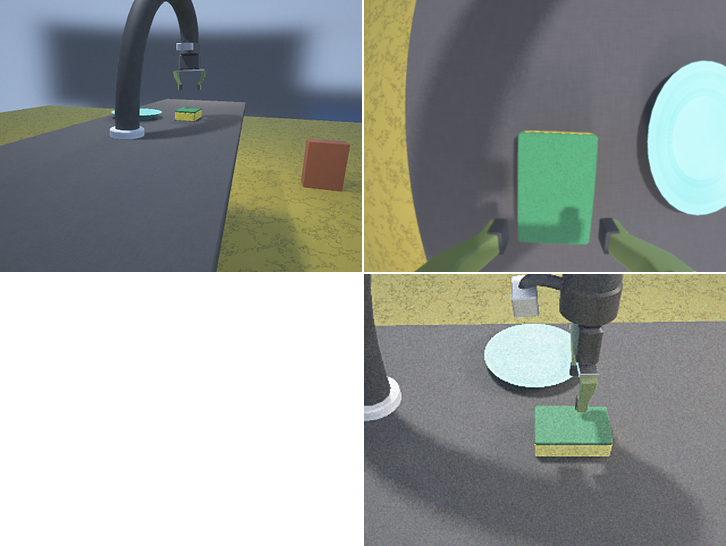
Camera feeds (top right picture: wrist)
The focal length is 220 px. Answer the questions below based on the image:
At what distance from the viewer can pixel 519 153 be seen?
8.05 inches

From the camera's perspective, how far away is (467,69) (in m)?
0.238

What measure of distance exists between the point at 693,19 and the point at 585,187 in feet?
0.836

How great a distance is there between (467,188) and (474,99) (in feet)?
0.341

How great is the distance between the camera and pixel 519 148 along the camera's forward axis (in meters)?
0.204

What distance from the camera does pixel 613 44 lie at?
225 millimetres

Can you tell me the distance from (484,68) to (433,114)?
8.4 cm

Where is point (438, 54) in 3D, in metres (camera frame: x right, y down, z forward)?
(-0.131, -0.101, 0.239)

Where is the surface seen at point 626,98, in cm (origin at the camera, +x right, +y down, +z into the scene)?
(8.9, -4.2, 22.9)

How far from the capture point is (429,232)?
0.842ft

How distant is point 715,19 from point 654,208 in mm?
275

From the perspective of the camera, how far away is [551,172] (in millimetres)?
204

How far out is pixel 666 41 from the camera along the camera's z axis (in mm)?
220

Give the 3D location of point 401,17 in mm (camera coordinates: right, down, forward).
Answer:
(-773, -637, 892)

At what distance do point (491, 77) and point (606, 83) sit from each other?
0.417 feet

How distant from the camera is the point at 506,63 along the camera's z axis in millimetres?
234

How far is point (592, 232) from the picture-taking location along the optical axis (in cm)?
24.2
